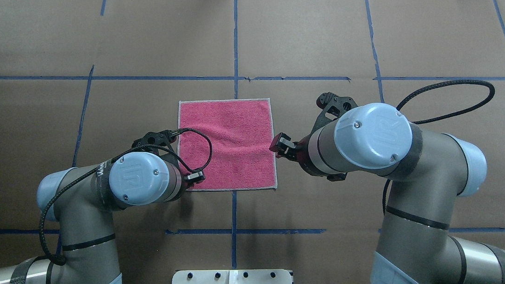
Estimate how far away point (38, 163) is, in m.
0.810
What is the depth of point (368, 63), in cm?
92.1
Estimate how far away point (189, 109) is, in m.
0.863
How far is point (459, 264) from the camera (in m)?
0.390
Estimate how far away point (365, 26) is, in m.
0.969
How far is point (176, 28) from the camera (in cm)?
95.2
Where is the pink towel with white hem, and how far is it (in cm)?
(228, 140), 82.9 cm
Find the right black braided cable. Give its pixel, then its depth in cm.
(422, 91), 91.7 cm
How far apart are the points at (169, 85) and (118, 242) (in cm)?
41.0
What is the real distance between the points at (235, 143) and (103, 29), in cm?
51.8
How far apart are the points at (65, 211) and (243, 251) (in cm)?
41.2
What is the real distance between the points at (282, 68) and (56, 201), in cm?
63.6
